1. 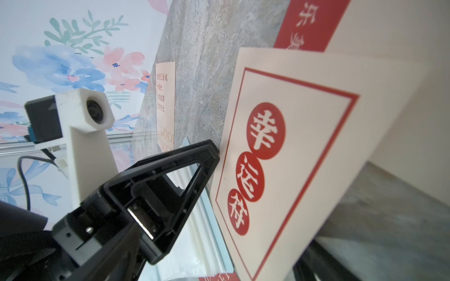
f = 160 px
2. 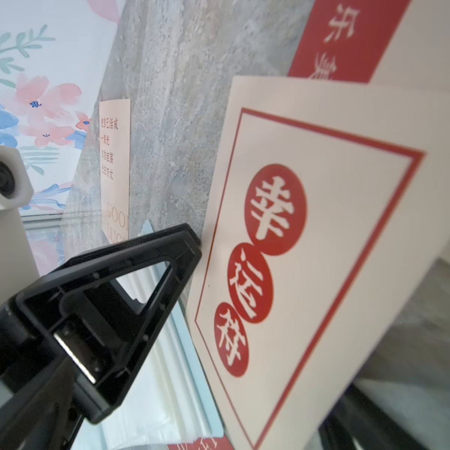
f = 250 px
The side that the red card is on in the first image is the right.
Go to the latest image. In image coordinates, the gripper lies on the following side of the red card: left.
